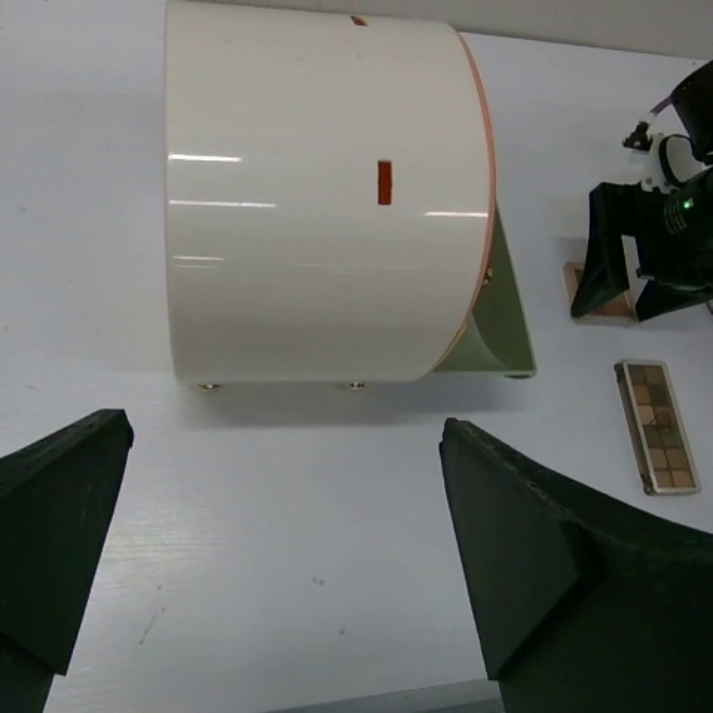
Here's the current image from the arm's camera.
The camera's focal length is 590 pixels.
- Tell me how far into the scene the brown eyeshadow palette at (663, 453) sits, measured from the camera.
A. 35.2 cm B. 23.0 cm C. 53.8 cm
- C.
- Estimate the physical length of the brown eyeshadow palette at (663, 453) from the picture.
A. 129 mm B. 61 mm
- A.
